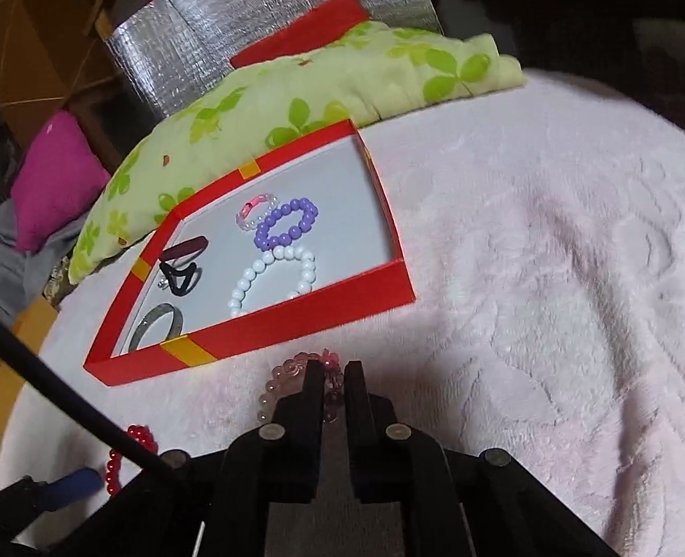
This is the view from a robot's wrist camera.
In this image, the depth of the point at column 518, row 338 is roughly 4.9 in.
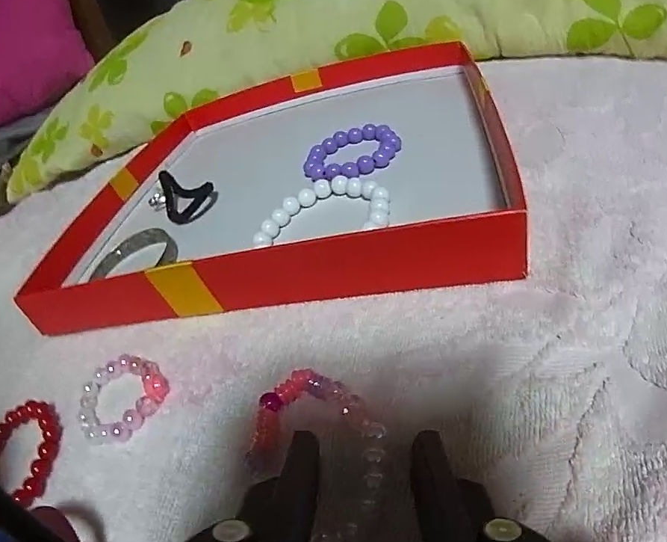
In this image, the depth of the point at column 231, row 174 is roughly 12.0 in.
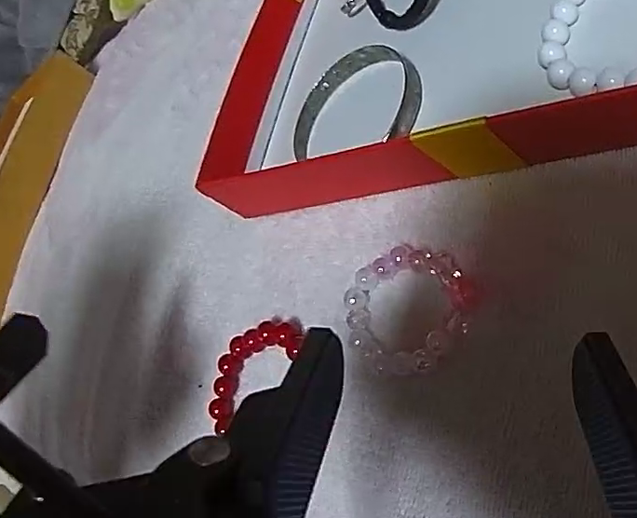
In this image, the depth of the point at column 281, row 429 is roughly 3.6 in.
